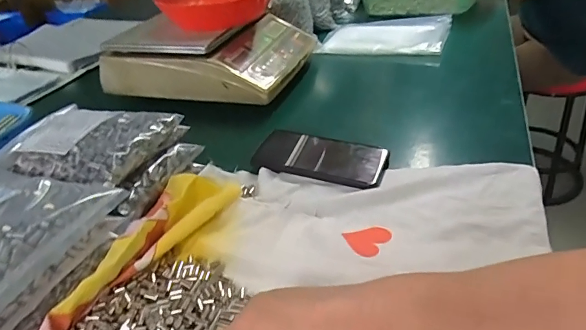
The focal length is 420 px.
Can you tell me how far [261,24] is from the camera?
0.775m

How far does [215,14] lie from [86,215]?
45.7cm

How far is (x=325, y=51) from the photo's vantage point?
0.874 m

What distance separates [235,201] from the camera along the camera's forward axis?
470 millimetres

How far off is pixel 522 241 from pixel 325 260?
0.184 meters

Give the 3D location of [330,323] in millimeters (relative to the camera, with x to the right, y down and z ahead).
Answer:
(21, 87, 232)

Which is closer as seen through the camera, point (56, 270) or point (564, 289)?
point (564, 289)

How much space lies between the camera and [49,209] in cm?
34.8

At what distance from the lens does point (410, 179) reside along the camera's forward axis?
491 mm

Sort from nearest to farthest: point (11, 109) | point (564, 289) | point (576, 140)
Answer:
point (564, 289) → point (11, 109) → point (576, 140)

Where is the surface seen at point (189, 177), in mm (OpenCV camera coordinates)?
(-112, 14, 456)

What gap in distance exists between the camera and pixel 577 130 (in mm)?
1532

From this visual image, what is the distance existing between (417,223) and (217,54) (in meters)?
0.414

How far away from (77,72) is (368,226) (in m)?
0.755

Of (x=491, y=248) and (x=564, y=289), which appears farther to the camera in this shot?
(x=491, y=248)

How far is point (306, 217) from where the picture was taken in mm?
448

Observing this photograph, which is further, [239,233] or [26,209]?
[239,233]

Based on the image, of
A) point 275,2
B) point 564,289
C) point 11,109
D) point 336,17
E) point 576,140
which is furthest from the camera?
point 576,140

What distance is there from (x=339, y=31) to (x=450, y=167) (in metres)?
0.530

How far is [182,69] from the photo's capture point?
66.5cm

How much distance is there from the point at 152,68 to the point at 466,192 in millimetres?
510

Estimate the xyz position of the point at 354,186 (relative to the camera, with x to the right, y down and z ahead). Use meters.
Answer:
(0.070, 0.024, 0.486)

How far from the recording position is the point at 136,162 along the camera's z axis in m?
0.434
